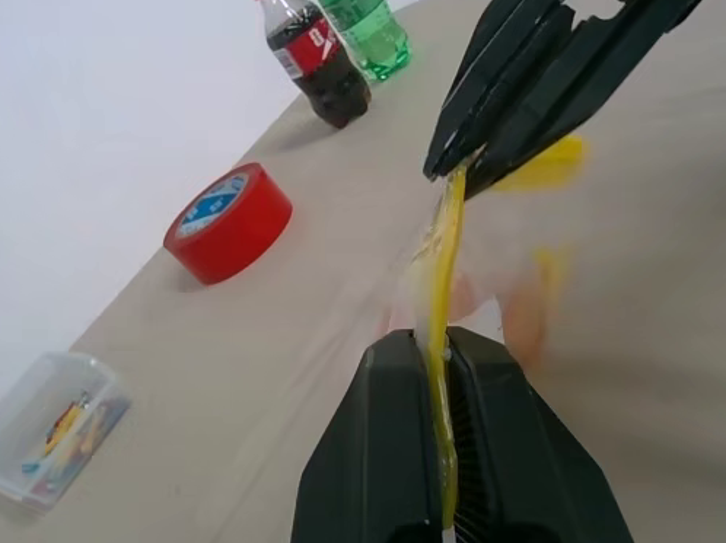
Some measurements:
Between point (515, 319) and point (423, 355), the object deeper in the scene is point (515, 319).
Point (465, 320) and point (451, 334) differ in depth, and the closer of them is point (451, 334).
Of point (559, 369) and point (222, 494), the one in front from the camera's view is point (559, 369).
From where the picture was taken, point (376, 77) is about 23.4 in away.
